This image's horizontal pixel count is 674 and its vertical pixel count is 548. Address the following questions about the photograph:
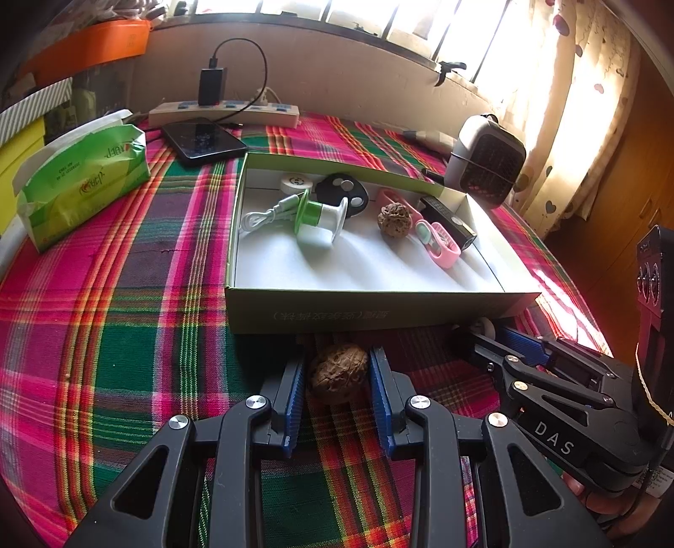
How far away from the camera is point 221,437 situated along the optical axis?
0.06 m

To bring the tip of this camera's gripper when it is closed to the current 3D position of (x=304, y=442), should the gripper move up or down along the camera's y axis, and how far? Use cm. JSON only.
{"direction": "down", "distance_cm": 3.5}

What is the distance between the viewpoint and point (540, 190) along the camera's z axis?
0.68 metres

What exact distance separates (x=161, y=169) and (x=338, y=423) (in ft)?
0.90

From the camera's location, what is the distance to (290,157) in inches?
7.72

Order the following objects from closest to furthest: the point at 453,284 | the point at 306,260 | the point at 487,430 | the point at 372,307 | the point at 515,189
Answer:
1. the point at 487,430
2. the point at 372,307
3. the point at 306,260
4. the point at 453,284
5. the point at 515,189

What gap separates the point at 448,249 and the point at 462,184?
7.52 inches

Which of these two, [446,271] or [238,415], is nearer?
[238,415]

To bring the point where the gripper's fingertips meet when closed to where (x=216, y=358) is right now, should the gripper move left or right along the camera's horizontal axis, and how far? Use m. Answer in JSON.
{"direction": "left", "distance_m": 0.059}

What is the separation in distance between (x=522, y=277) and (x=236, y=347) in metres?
0.24

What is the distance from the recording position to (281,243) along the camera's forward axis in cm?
17.4

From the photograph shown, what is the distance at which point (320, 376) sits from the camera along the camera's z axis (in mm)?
104

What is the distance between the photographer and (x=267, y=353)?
0.410 ft

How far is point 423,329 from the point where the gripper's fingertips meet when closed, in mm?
65

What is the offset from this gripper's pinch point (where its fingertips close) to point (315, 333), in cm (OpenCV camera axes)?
(-1.1, -1.0, 0.8)

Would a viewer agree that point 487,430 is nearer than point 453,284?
Yes

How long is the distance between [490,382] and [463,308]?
5.8 centimetres

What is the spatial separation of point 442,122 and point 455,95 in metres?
0.09

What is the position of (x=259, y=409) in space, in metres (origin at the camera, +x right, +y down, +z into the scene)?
(-0.025, 0.039, 0.074)

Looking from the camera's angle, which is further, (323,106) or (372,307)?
(323,106)

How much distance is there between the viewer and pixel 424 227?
0.711 feet

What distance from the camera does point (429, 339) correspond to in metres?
0.16

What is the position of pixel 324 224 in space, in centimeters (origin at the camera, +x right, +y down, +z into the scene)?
(-0.8, -4.3, 17.4)

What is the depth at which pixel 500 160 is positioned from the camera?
289 mm

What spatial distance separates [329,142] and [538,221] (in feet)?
2.87

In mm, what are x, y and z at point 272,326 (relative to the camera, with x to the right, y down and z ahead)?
(-31, 19, 122)

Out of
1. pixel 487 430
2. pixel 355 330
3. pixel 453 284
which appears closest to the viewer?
pixel 487 430
